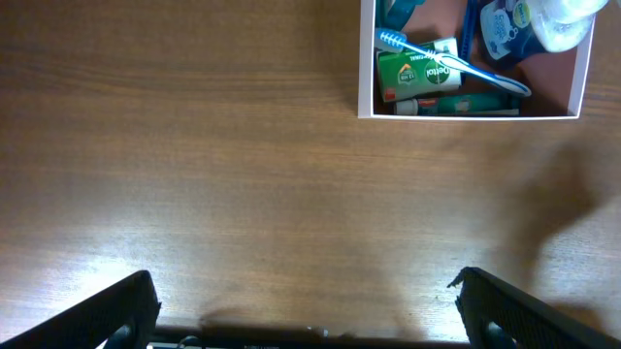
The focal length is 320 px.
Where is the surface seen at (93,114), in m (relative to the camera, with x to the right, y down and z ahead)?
(-0.273, -0.076, 0.391)

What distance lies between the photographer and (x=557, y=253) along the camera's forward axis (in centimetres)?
40.0

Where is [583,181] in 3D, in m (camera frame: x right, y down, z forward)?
(0.337, 0.008, 0.385)

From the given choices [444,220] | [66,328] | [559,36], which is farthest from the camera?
[444,220]

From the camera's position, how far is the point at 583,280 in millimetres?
404

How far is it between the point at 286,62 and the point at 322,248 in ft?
0.774

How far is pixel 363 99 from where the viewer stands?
0.305 m

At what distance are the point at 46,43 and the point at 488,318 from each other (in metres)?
0.515

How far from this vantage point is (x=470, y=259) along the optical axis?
0.405 metres

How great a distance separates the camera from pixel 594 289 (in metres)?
0.405

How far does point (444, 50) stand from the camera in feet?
1.113

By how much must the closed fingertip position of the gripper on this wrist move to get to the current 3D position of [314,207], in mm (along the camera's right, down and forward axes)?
(5, 8, 305)

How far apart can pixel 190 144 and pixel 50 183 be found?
0.196m

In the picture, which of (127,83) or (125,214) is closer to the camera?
(127,83)

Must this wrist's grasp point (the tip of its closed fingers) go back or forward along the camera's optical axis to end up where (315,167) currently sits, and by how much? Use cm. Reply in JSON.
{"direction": "forward", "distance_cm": 29.7}

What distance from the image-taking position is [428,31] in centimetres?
36.2

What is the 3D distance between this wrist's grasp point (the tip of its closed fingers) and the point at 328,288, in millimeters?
343

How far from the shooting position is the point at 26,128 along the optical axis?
0.397 m

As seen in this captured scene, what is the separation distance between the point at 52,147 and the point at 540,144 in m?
0.611

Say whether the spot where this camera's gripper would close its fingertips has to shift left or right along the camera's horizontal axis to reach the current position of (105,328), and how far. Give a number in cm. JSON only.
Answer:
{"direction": "left", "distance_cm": 4.6}

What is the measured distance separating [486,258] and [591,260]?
13.3 centimetres

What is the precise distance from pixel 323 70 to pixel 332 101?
1.49 inches

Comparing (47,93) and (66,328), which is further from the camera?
(47,93)

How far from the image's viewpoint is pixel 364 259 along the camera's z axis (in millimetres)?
409

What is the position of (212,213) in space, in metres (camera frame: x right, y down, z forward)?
(-0.128, 0.050, 0.406)

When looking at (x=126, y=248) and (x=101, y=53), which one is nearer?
(x=101, y=53)

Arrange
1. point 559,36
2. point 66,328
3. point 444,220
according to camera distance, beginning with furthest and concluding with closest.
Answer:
point 444,220, point 559,36, point 66,328
